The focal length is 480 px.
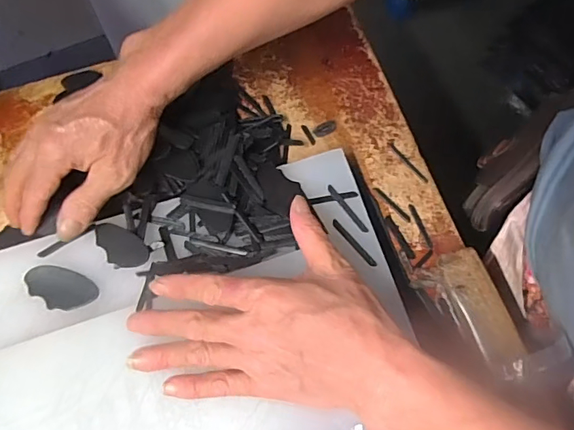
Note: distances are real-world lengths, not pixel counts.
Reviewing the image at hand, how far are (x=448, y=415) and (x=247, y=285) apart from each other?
0.463ft

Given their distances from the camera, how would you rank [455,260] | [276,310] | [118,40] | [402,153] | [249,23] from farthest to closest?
[118,40], [402,153], [455,260], [249,23], [276,310]

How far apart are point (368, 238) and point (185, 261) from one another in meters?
0.14

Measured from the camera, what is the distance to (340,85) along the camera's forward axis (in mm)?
459

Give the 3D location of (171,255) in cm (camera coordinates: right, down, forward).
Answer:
(-8.9, 3.2, 36.9)

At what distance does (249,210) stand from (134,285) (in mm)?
105

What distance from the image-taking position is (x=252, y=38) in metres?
0.35

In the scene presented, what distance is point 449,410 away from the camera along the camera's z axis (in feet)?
0.88

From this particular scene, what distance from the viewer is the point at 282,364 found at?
0.30 metres

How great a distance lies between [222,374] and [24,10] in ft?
4.91

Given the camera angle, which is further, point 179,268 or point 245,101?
point 245,101

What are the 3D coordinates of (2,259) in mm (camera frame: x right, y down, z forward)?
(-224, 35, 374)

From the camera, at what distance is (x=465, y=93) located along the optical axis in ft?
4.66

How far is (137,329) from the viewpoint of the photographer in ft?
1.09

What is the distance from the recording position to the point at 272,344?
29.9cm

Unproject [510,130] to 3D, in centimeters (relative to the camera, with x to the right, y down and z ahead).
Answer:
(67.5, -25.6, 143.3)

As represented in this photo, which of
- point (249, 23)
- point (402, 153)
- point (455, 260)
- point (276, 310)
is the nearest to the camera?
point (276, 310)

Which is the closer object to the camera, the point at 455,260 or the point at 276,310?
the point at 276,310

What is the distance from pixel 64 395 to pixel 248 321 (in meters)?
0.14

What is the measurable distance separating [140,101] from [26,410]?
0.757ft

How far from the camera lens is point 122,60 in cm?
35.7

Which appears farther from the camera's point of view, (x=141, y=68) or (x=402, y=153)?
(x=402, y=153)

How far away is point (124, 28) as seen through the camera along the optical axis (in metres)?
1.37
